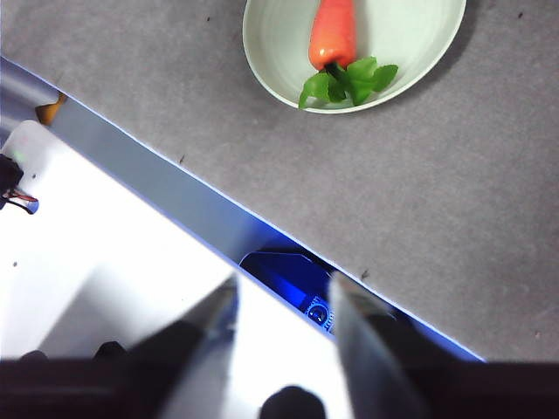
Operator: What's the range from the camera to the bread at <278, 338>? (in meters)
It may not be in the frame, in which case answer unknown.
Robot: unknown
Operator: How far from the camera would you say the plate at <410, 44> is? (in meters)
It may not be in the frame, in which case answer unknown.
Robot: Around 0.345 m.
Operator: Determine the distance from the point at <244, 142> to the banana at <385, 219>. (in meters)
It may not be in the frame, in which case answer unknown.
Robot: unknown
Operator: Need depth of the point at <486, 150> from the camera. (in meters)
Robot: Around 0.313 m.
